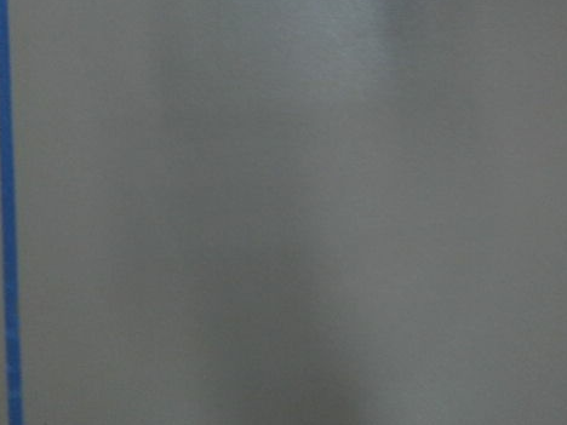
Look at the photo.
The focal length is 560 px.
distance the spot at 376,389 and the spot at 78,248
I need it in mm. Leave out the unit. 213
distance the spot at 236,355 and the spot at 279,309
I need it in mm. Leave out the unit. 40
distance the spot at 28,303 and the spot at 23,72
I need it in mm. Leave out the unit. 154
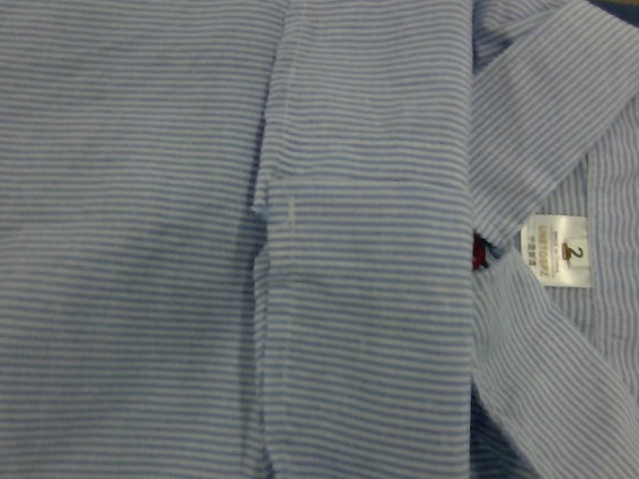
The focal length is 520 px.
distance the spot at 556,406 and the spot at 126,11
I need it in mm. Leave out the unit. 198
distance the spot at 484,275 and the spot at 10,15
I need it in mm. Leave out the unit. 188
distance the spot at 601,108 and the spot at 598,109
I need it in mm. Leave out the unit. 1
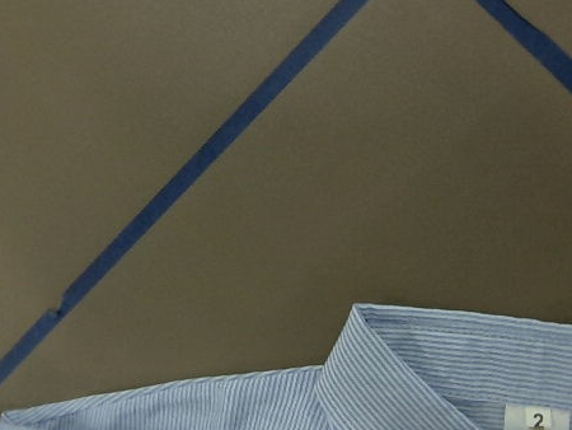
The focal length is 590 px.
distance the spot at 261,214 and the spot at 6,253
I need it in mm. Leave out the unit. 149
distance the spot at 33,415 and the spot at 413,14
I need it in mm. Leave out the unit. 278
distance the spot at 300,94 and the spot at 390,411
I need it in mm. Leave out the unit. 149
